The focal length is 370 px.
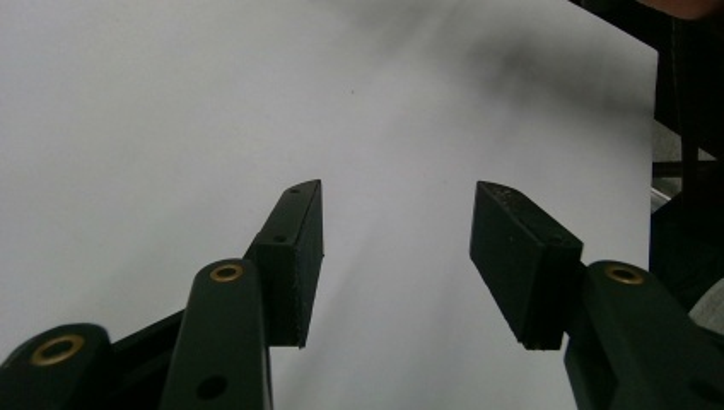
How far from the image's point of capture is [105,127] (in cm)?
18.7

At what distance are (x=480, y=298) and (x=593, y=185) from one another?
0.13 meters

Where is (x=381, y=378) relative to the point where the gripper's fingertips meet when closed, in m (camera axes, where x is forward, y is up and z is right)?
(0.051, -0.074, -0.001)

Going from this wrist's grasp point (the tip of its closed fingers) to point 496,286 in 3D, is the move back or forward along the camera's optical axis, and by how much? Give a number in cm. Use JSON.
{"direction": "back", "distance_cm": 1.8}

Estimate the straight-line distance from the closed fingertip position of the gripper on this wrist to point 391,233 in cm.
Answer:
8.7

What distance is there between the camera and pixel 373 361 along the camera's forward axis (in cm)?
16.5

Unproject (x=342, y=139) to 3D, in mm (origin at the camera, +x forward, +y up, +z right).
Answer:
(220, 39, -12)

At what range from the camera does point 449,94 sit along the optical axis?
0.859 ft

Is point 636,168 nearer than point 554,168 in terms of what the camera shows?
No

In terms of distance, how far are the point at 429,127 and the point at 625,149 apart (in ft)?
0.54

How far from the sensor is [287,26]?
0.26 metres

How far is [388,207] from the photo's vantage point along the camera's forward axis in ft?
0.67

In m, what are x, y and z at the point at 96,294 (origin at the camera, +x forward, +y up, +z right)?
(0.150, -0.037, -0.109)

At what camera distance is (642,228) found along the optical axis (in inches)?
9.69

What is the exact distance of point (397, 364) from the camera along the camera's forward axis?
166 millimetres

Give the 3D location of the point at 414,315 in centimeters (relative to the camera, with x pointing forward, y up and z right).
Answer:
(17.9, -5.3, 2.5)

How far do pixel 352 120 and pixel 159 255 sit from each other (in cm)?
13.0

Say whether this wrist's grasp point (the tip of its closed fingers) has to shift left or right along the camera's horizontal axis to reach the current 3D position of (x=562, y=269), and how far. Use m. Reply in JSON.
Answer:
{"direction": "right", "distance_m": 0.032}

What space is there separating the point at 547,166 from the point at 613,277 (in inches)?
7.92

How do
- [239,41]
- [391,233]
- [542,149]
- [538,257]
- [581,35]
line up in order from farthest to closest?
[581,35], [542,149], [239,41], [391,233], [538,257]

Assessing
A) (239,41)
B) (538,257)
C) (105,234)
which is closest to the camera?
(538,257)

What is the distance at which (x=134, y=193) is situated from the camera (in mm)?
174

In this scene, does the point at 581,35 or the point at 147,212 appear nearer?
the point at 147,212

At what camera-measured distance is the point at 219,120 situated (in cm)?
20.5

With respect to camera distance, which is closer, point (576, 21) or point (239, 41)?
point (239, 41)

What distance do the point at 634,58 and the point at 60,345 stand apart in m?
0.45

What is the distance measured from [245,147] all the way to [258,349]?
0.16m
